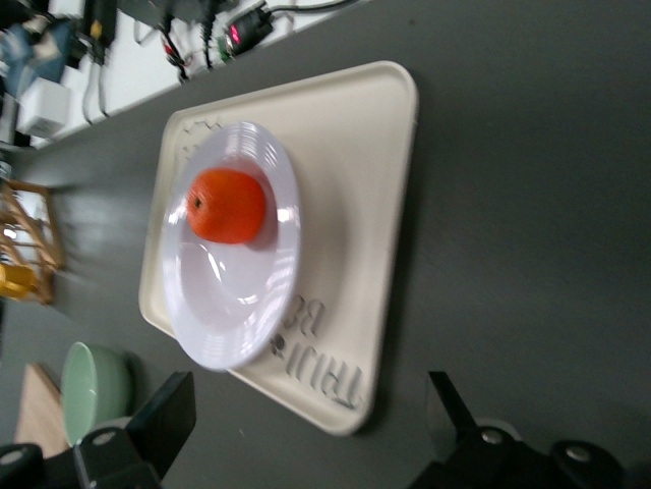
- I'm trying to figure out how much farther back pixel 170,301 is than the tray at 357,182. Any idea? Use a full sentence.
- Pixel 170,301 sits deeper in the scene than the tray at 357,182, by 0.14 m.
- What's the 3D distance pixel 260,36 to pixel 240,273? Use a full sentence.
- The straight-line distance between pixel 260,36 and pixel 240,273 is 0.25 m.
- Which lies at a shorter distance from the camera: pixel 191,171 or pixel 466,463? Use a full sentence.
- Looking at pixel 191,171 and pixel 466,463, what sits nearer the lens is pixel 466,463.
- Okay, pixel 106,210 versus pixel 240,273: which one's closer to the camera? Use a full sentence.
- Comparing pixel 106,210 with pixel 240,273, the nearer to the camera is pixel 240,273.
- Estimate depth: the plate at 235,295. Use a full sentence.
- The estimated depth of the plate at 235,295 from the camera is 0.39 m.
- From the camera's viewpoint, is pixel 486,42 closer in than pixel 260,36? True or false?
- true
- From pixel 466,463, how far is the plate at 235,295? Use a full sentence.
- The 3D distance between pixel 466,463 and the plate at 235,295 comes to 0.32 m.
